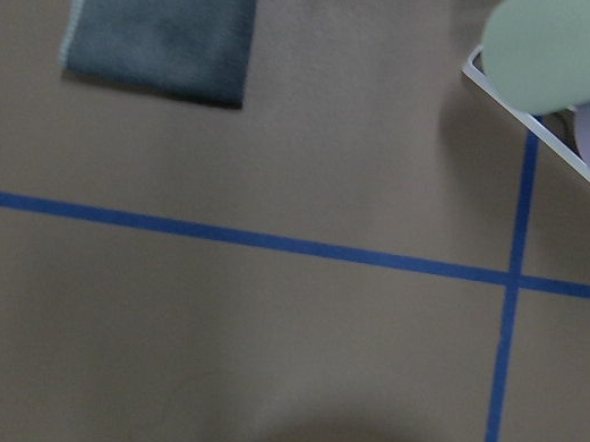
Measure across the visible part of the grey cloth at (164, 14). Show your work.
Real span ≈ 12.5 cm
Edges: (74, 1), (253, 28)
Span in pixels = √((253 - 74)² + (28 - 1)²) = 181 px
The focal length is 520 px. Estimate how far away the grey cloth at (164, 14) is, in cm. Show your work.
Depth = focal length × real span / span in pixels = 520 × 12.5 / 181 = 35.9 cm
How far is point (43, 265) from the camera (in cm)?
35.0
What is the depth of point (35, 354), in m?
0.346
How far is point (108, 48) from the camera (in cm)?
36.1
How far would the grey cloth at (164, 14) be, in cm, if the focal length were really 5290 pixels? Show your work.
Depth = focal length × real span / span in pixels = 5290 × 12.5 / 181 = 365.3 cm
